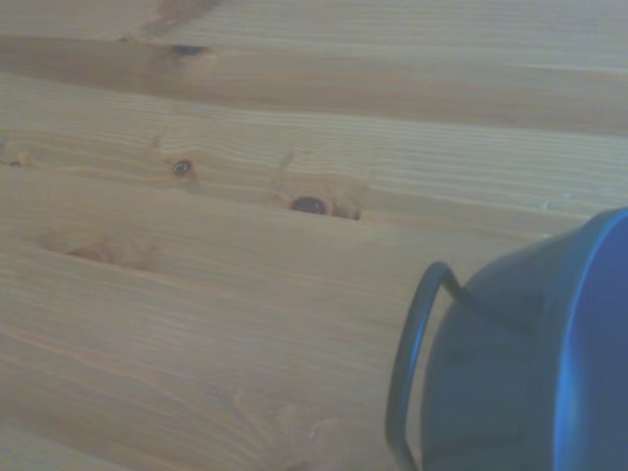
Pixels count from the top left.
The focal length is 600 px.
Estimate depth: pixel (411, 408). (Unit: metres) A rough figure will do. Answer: Roughly 0.26 metres from the viewpoint.
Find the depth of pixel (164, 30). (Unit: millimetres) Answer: Looks like 378 millimetres.
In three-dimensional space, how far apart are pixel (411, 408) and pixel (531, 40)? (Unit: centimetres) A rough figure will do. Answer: They're about 19 centimetres apart.
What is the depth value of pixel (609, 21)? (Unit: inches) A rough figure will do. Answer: Its depth is about 12 inches.
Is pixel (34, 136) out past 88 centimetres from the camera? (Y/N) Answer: N.
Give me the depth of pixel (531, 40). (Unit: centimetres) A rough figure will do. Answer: I'd estimate 30 centimetres.
